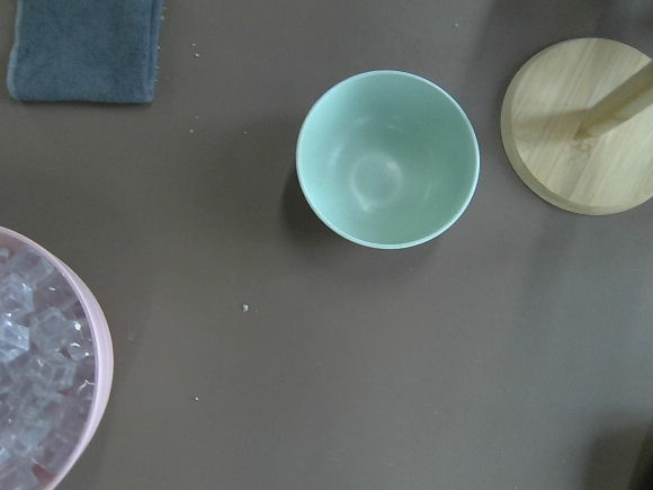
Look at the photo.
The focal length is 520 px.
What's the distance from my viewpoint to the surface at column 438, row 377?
41.9 cm
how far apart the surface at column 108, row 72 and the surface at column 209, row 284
19.9 cm
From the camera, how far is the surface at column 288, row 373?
42.0 cm
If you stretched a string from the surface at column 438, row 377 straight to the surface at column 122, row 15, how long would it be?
40.6 cm
